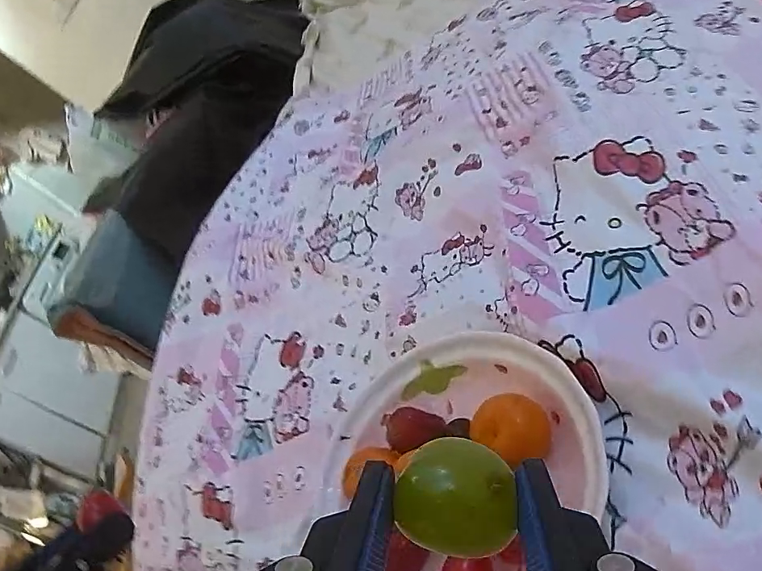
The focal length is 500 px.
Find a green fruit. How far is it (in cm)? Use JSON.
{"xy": [454, 498], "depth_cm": 11.5}
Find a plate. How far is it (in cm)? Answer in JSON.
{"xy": [445, 377], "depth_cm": 32.6}
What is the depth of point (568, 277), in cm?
29.3
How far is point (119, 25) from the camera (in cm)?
105.1
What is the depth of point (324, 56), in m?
0.882
